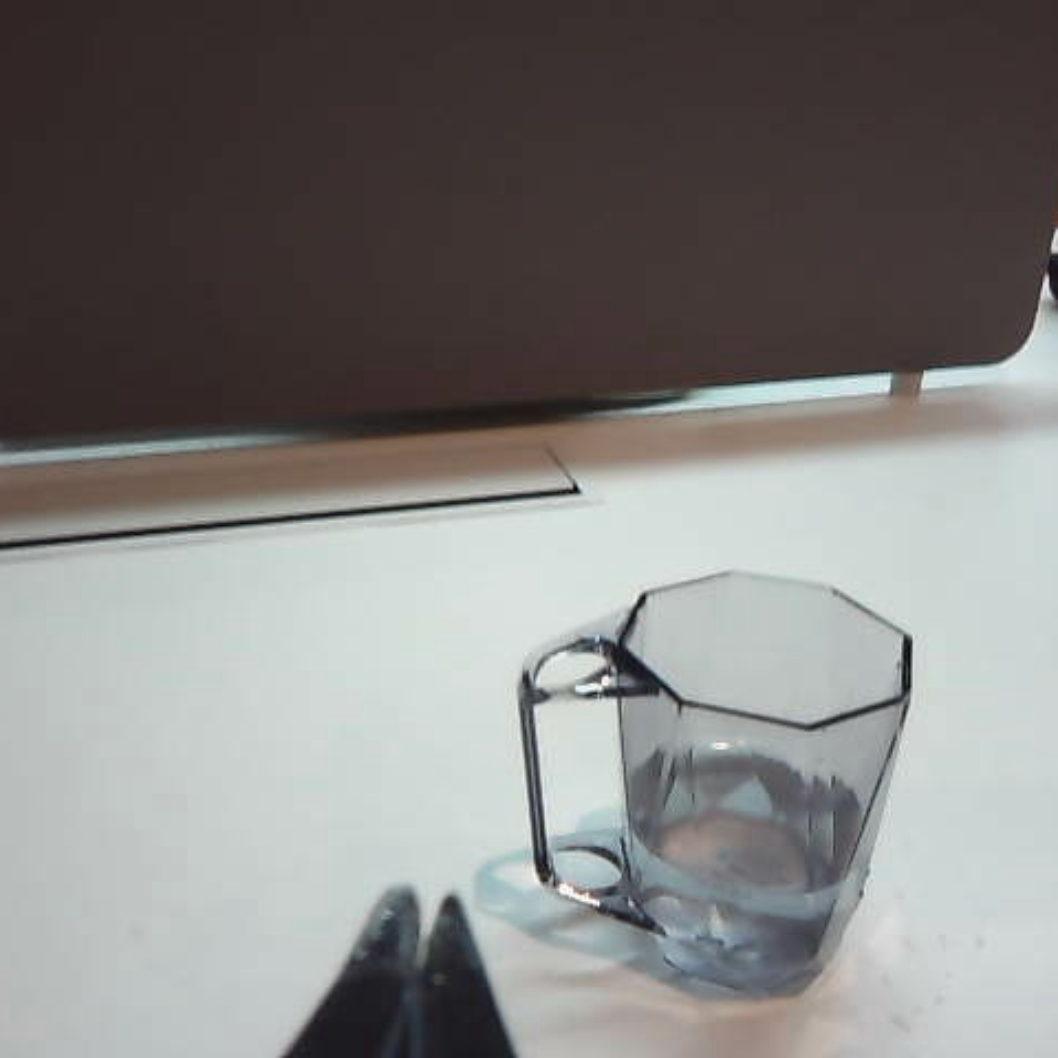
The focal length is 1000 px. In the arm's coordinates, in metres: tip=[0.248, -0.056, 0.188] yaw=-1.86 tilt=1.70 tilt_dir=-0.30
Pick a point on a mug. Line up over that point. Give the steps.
Mug: at (752, 776)
Going straight down, the gripper lands: below the image
Offset right in the image ≈ 0.064 m
Offset up in the image ≈ 0.137 m
Image right, in the arm's axes = (cos(yaw), sin(yaw)) = (cos(-1.86), sin(-1.86)) = (-0.285, -0.958)
Image up, in the arm's axes = (-sin(yaw), cos(yaw)) = (0.958, -0.285)
Move = offset right × image right + offset up × image up = 0.064 × (-0.285, -0.958) + 0.137 × (0.958, -0.285) = (0.113, -0.100) m
Goal = tip + move = (0.248, -0.056) + (0.113, -0.100) = (0.361, -0.156) m
Distance to move = √(0.113² + (-0.100)²) = 0.151 m
Lined up before the move (within 0.02 m)? 0.151 ≥ 0.02, so no
